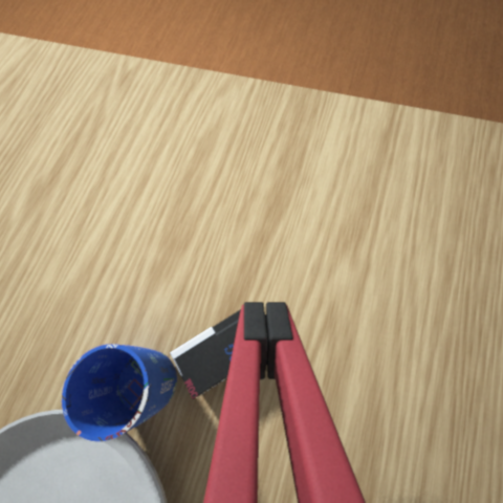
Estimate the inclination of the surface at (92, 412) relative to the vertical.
Roughly 2°.
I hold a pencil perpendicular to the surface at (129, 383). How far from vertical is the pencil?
Roughly 0°.
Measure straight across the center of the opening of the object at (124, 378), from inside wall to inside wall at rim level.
Roughly 44 millimetres.
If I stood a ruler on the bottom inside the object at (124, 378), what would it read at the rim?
Roughly 55 millimetres.
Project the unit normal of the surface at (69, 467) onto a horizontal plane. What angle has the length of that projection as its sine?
Roughly 0°.
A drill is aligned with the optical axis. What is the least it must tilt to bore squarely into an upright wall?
Roughly 71°.
